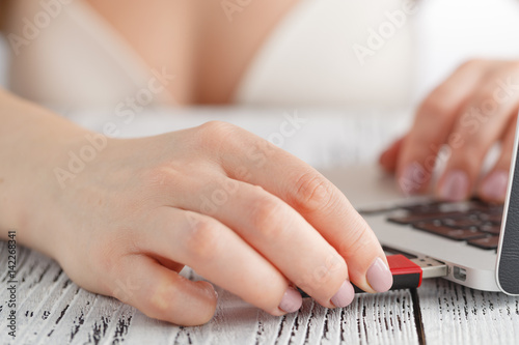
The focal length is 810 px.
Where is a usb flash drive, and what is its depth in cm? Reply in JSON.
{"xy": [409, 271], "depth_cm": 28.6}
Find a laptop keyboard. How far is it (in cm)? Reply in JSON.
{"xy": [456, 221], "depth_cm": 36.2}
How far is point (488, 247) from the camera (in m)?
0.311
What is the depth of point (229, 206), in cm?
27.5
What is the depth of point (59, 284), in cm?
31.0
